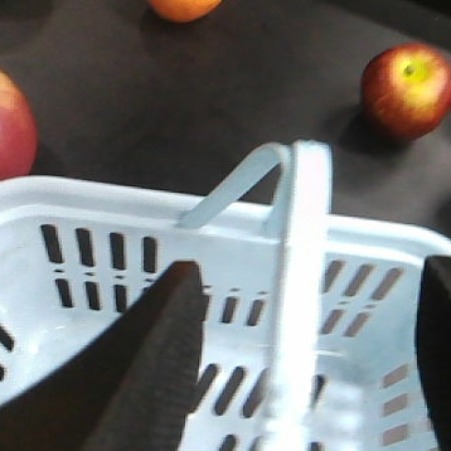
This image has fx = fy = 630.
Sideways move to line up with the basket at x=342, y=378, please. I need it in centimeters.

That's 2.4 centimeters to the right.

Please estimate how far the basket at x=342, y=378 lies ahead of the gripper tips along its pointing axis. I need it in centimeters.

That'd be 23.5 centimeters.

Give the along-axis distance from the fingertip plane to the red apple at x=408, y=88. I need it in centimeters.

About 37.0 centimeters along the axis.

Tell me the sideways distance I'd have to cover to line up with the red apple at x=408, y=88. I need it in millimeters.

About 82 millimeters to the right.

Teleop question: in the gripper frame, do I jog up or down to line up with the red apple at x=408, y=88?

It's down in the gripper's frame.

